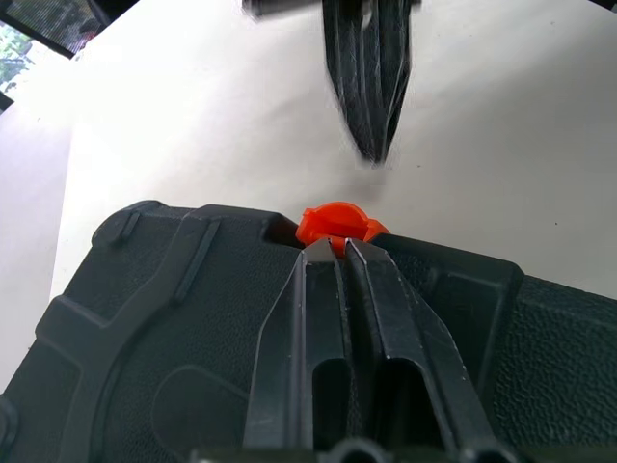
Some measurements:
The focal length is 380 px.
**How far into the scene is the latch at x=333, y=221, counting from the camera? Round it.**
about 5 inches

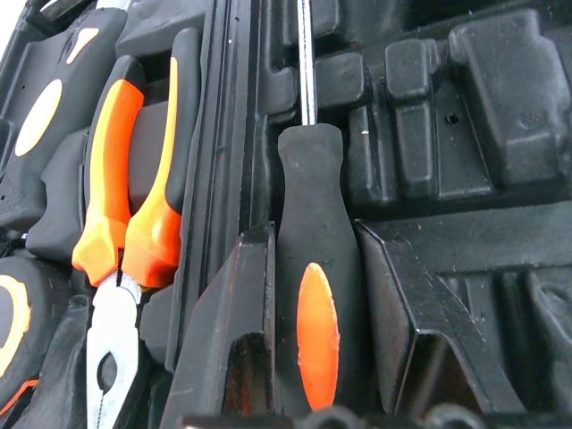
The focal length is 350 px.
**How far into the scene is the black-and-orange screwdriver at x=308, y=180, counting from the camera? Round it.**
about 4 inches

